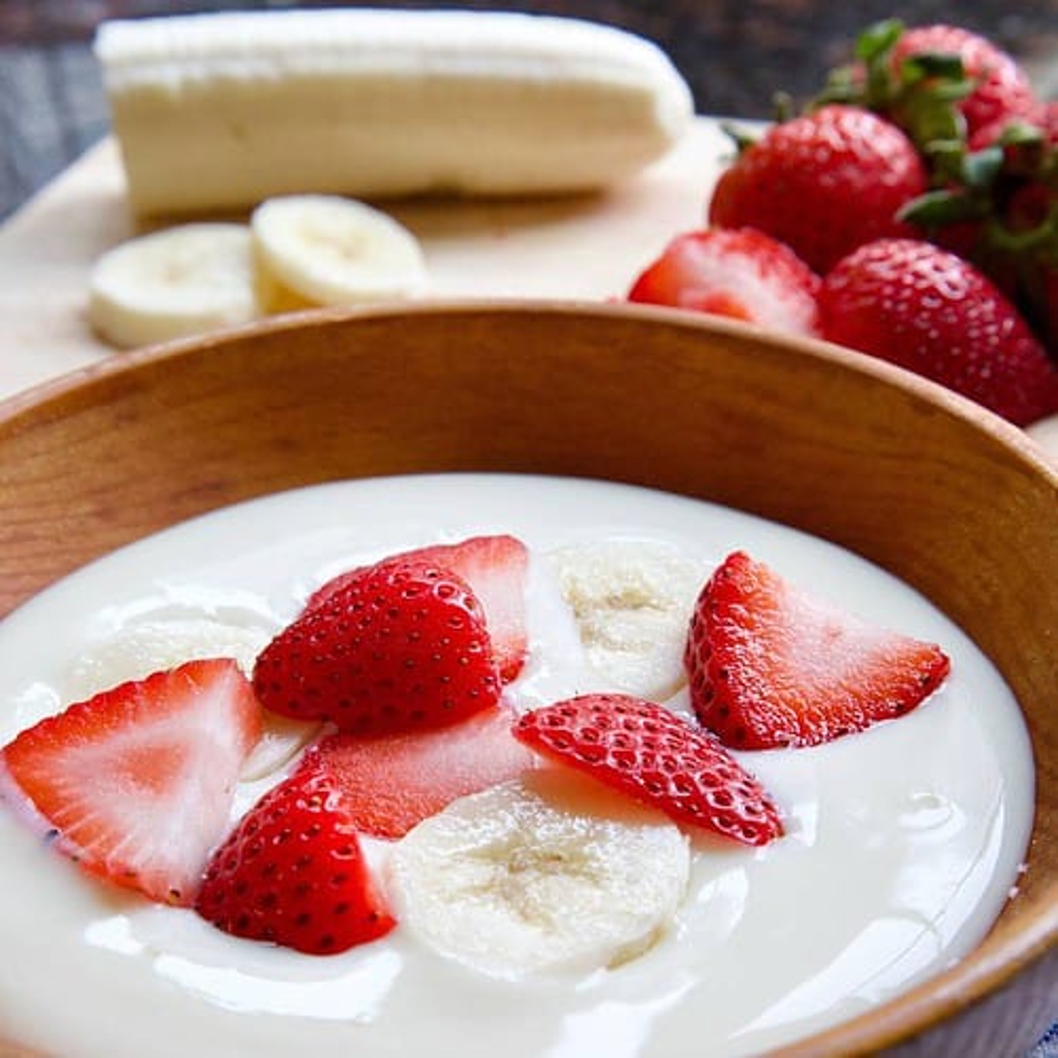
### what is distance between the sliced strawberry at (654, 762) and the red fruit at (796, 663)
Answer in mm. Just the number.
28

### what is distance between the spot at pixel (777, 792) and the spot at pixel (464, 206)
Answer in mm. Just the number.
239

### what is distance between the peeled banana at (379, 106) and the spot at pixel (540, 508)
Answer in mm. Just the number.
166

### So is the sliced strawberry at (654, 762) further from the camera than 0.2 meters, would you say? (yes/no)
Yes

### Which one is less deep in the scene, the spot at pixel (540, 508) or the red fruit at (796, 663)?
red fruit at (796, 663)

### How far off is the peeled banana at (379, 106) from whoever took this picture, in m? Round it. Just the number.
0.46

